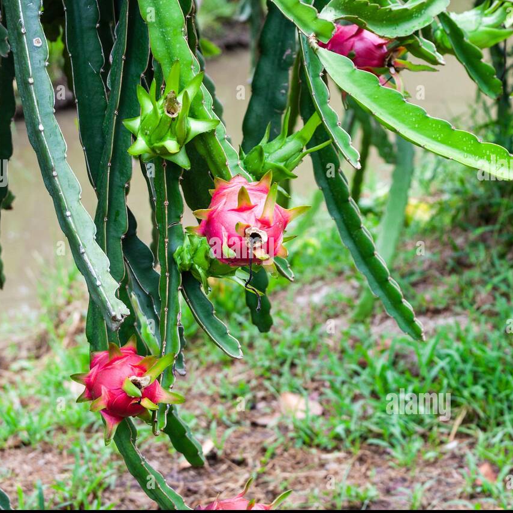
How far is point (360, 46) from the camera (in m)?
1.19
